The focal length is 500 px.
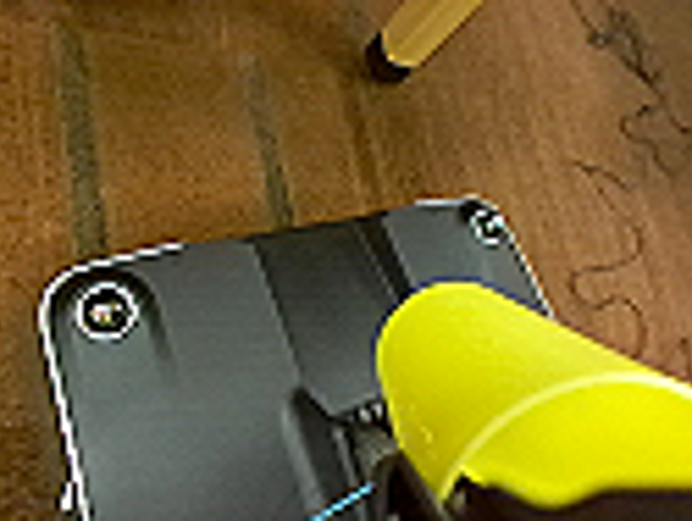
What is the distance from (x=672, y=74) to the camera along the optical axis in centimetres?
190.4

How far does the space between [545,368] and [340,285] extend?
0.502 meters

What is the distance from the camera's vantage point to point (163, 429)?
0.456 m

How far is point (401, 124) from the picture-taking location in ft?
3.700

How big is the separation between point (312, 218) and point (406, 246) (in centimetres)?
30.7

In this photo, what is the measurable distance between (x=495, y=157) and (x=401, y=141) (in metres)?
0.287

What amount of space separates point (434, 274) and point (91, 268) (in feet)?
1.387

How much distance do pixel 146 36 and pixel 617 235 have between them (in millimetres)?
1276

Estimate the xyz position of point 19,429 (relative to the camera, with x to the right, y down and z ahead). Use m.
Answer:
(-0.417, 0.216, 0.624)

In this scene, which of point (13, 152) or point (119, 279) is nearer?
point (119, 279)

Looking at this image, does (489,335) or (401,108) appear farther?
(401,108)

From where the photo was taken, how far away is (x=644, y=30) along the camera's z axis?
6.220ft

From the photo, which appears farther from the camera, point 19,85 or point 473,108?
point 473,108

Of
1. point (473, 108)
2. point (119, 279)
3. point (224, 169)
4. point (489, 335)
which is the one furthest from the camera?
point (473, 108)

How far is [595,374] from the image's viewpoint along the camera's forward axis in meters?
0.120

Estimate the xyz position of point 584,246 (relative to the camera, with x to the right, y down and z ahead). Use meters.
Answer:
(0.619, -0.036, 1.334)

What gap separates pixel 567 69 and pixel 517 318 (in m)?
1.628

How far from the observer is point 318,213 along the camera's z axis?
953 millimetres

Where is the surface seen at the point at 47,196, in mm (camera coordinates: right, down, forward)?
(-440, -94, 722)

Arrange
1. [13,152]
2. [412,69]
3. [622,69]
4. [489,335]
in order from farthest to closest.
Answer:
[622,69] → [412,69] → [13,152] → [489,335]

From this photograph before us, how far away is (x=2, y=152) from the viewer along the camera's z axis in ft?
2.323

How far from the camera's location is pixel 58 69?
77.9 cm

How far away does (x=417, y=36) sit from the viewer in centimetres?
98.3
